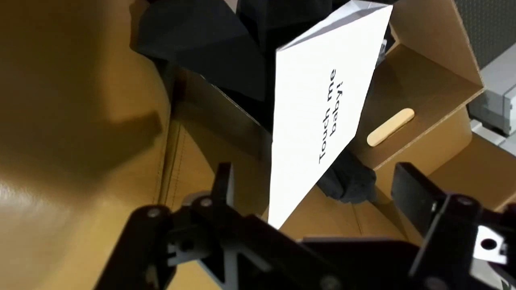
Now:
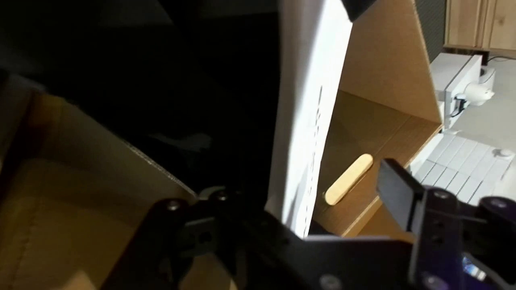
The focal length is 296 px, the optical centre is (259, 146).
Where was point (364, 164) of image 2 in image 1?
[405, 117]
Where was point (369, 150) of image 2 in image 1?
[415, 104]
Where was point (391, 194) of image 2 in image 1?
on the gripper
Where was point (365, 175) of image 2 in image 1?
[405, 126]
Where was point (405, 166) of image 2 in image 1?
[439, 121]
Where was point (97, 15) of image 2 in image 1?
[216, 34]
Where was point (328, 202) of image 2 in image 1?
[369, 144]
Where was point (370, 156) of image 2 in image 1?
[412, 110]
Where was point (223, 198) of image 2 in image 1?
on the gripper
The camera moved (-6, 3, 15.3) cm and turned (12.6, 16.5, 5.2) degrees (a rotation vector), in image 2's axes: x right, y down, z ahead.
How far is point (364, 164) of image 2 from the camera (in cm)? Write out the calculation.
In image 1: (405, 117)
Lens distortion: small
Without the rotation = (405, 117) rotated by (-12.6, -16.5, -5.2) degrees = (310, 174)
Disparity in x = 310 - 364 = -54 px
Pixels from centre = 310 - 259 = 51 px
Depth = (focal length * move right - pixels from centre * move ahead) / disparity = (296 * (-6) - 51 * 15.3) / (-54) = (-1776 - 780.3) / (-54) = -2556.3 / (-54) = 47.3 cm
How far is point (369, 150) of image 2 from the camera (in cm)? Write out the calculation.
In image 1: (415, 104)
Lens distortion: small
Without the rotation = (415, 104) rotated by (-12.6, -16.5, -5.2) degrees = (316, 162)
Disparity in x = 316 - 369 = -53 px
Pixels from centre = 316 - 259 = 57 px
Depth = (focal length * move right - pixels from centre * move ahead) / disparity = (296 * (-6) - 57 * 15.3) / (-53) = (-1776 - 872.1) / (-53) = -2648.1 / (-53) = 50.0 cm
